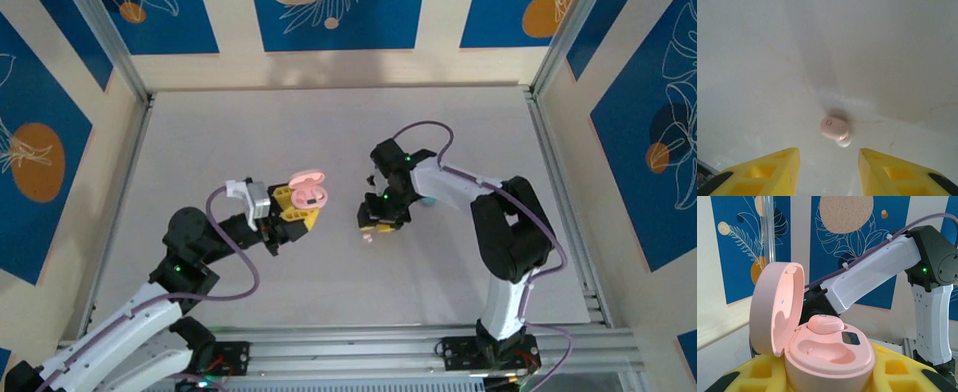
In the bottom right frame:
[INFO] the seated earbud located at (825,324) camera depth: 9 centimeters
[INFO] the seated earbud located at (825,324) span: 2 centimeters
